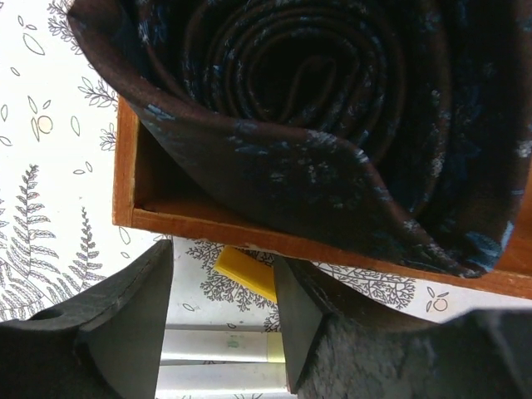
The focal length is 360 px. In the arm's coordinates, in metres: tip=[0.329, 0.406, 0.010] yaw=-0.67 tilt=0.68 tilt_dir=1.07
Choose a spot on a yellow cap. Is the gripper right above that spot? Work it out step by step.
Yellow cap: at (248, 272)
Going straight down, the gripper lands at: (222, 244)
Offset right in the image ≈ 0.012 m
Offset up in the image ≈ -0.011 m
Image right, in the arm's axes = (cos(yaw), sin(yaw)) = (cos(-0.67), sin(-0.67)) = (0.784, -0.621)
Image up, in the arm's axes = (-sin(yaw), cos(yaw)) = (0.621, 0.784)
Move = offset right × image right + offset up × image up = 0.012 × (0.784, -0.621) + (-0.011) × (0.621, 0.784) = (0.003, -0.016) m
Target = tip + move = (0.329, 0.406) + (0.003, -0.016) = (0.332, 0.390) m
Distance to move = √(0.003² + (-0.016)²) = 0.016 m
Lined up (within 0.02 m)? 0.016 < 0.02, so yes
